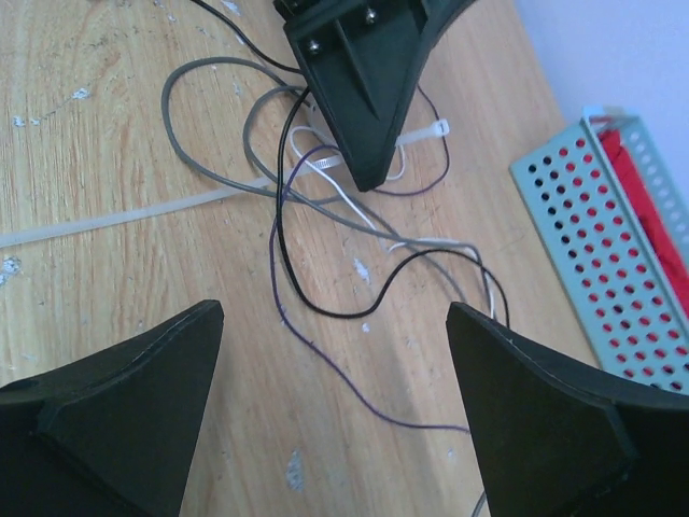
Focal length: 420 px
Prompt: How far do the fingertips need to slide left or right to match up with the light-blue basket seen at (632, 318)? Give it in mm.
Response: 258 mm to the right

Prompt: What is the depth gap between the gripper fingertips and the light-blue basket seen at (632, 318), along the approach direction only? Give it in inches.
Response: Approx. 4.6 in

